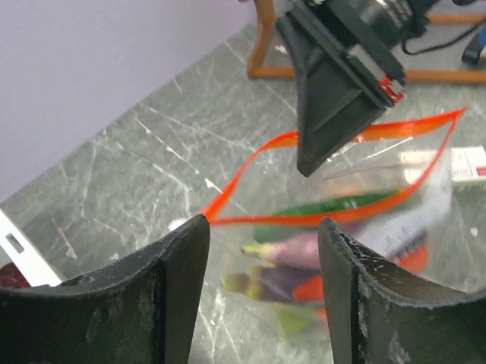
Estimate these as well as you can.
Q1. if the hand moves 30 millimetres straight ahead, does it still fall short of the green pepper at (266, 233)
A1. yes

